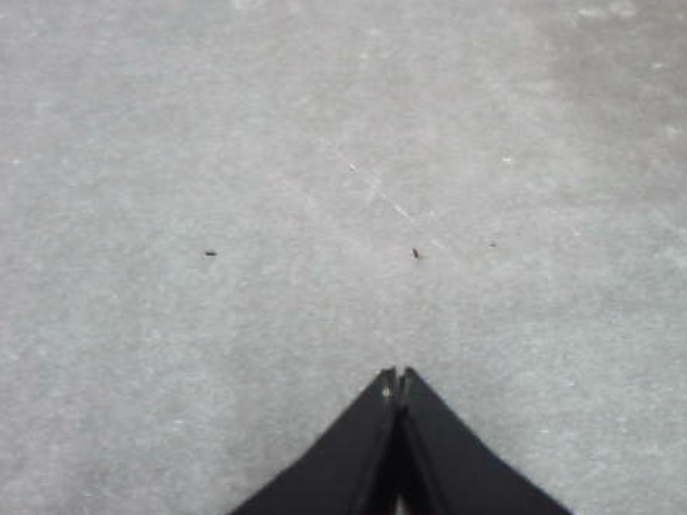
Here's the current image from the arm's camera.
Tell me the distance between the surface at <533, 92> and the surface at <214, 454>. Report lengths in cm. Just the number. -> 21.4
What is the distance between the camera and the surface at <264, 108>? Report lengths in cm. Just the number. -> 31.5
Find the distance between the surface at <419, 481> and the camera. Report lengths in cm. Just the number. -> 9.8
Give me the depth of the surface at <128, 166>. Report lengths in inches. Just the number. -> 11.4
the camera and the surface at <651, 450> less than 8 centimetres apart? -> no
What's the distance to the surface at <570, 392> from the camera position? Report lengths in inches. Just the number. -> 8.2
